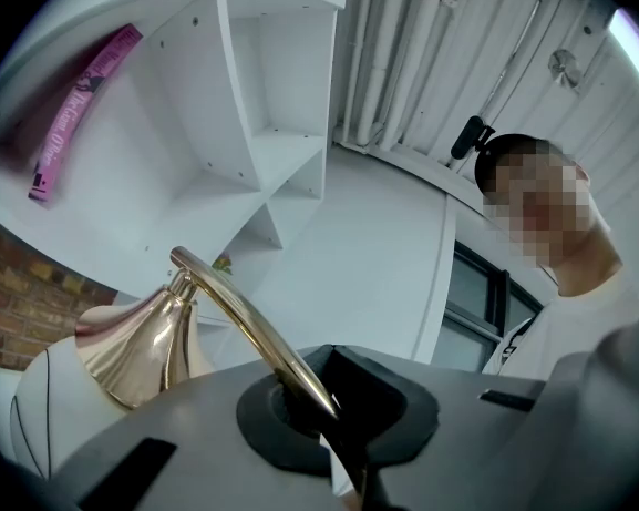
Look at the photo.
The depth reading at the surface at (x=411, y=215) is one hundred three centimetres.
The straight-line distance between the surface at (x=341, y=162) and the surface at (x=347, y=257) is eighty-five centimetres.
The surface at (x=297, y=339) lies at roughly sixty-eight centimetres from the camera.
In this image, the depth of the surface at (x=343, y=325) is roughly seventy-two centimetres.
